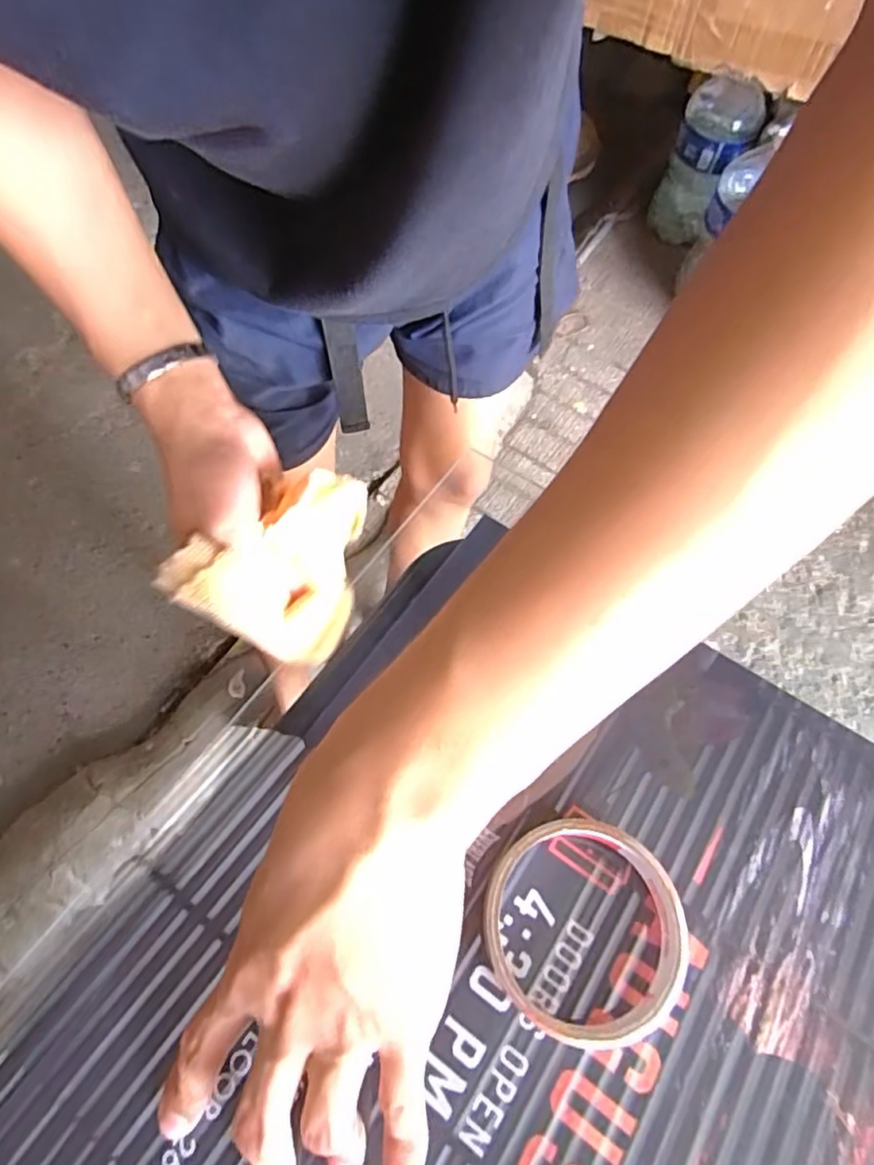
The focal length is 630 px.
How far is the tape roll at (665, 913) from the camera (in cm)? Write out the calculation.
Edge pixels: (587, 818), (587, 1050)
Physical span ≈ 10.2 cm
Span in the image = 1050 − 818 = 232 px
Distance = focal length × physical span ÷ span in the image = 630 × 10.2 ÷ 232 = 27.7 cm
